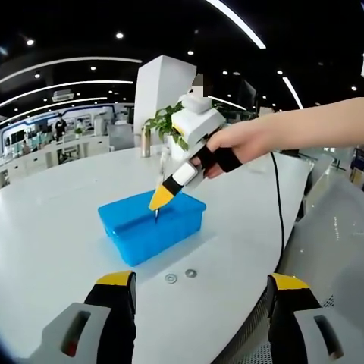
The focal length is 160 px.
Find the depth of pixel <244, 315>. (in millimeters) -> 130 mm.
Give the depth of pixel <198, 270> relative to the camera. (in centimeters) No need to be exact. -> 21 cm.
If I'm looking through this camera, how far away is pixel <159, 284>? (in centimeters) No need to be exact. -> 18 cm.
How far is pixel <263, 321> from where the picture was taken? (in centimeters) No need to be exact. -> 12 cm.
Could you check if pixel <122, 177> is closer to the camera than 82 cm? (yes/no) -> Yes.
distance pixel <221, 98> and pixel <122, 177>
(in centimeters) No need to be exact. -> 475 cm.
